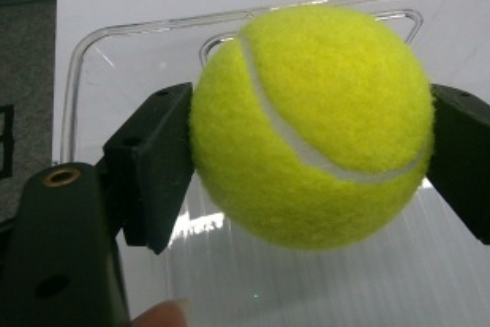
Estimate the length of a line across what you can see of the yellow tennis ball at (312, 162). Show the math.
Physical span ≈ 5.3 cm
Edges: (312, 5), (312, 248)
Span in the image = 248 - 5 = 243 px
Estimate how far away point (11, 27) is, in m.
0.996
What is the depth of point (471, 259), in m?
0.158
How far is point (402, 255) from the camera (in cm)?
15.7
